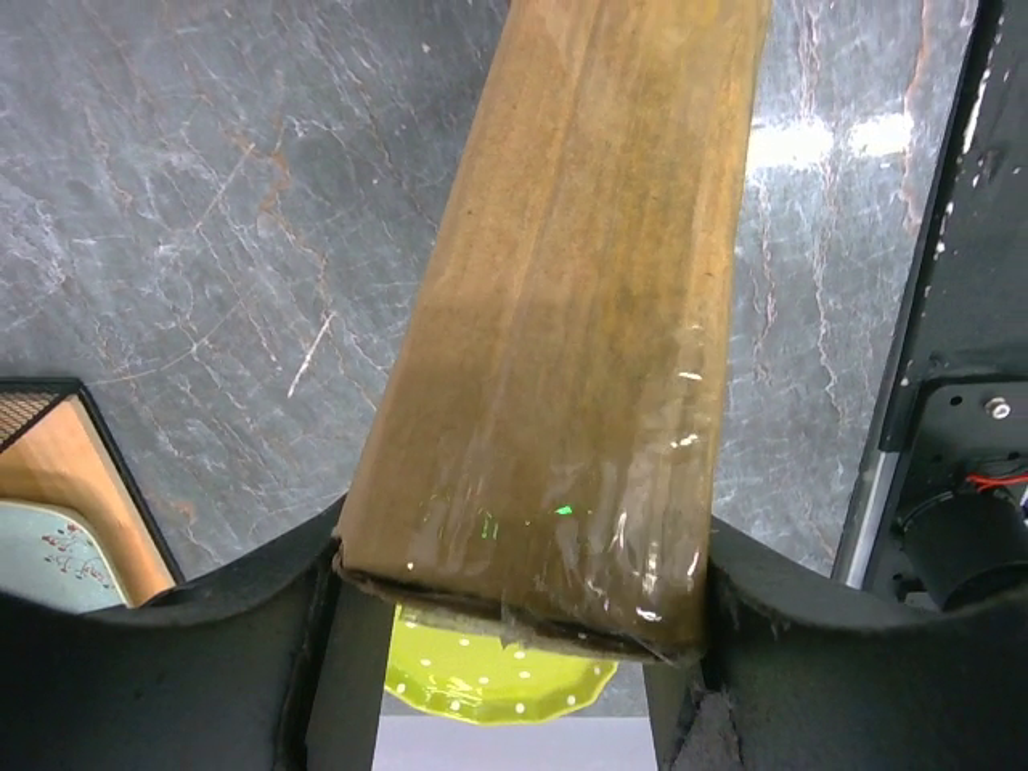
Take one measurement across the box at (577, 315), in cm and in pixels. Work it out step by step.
Real span ≈ 4.8 cm
Edges: (417, 298), (729, 332)
Apparent span = √((729 - 417)² + (332 - 298)²) = 314 px
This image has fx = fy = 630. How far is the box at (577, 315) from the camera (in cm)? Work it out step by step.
Depth = focal length × real span / apparent span = 630 × 4.8 / 314 = 9.6 cm
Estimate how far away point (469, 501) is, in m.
0.085
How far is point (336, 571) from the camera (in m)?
0.088
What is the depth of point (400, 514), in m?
0.086
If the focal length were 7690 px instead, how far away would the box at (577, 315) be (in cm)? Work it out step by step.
Depth = focal length × real span / apparent span = 7690 × 4.8 / 314 = 117.6 cm
